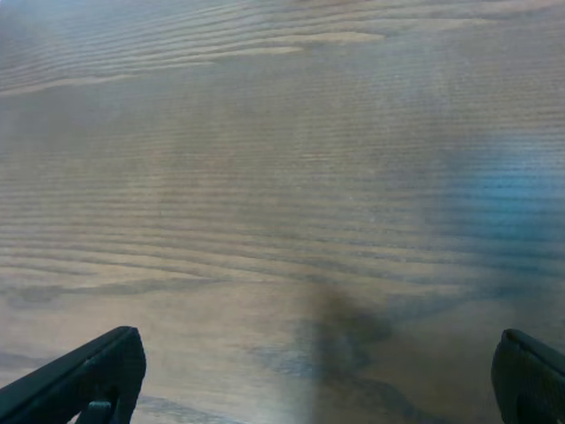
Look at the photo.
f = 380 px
What is the distance between the camera and the spot at x=183, y=316? Measure in centimetres.
Answer: Roughly 21.6 centimeters
How far are the spot at x=61, y=161 and the spot at x=400, y=107 from each other? Measure in centimetres.
Answer: Roughly 26.8 centimeters
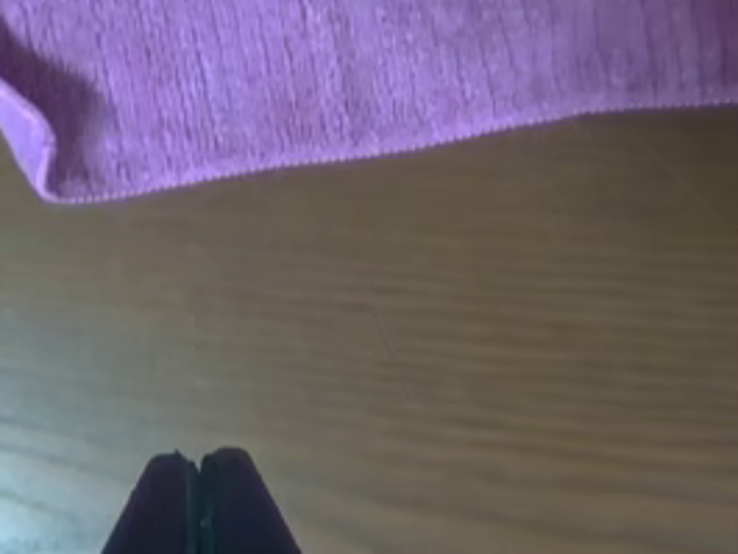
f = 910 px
What is the distance between the camera and the spot at x=171, y=268? Measure in centimetres.
Answer: Roughly 28.4 centimeters
How far are the spot at x=321, y=421 and the spot at x=115, y=491 from each other? Measure in centimetres.
Answer: Roughly 6.9 centimeters
